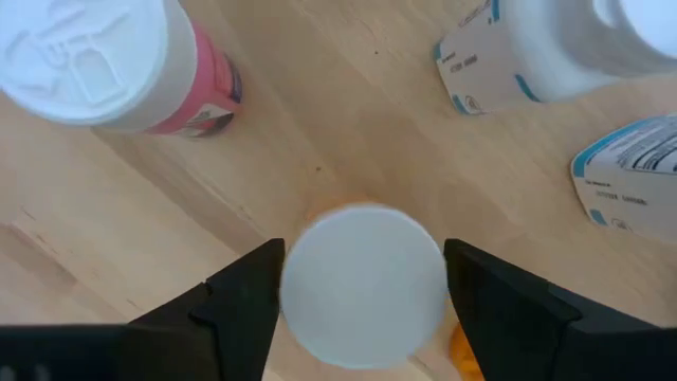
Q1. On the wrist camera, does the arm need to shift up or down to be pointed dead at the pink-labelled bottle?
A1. Up.

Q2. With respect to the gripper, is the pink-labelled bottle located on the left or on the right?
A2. Left.

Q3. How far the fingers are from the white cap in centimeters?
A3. Approximately 1.9 centimetres.

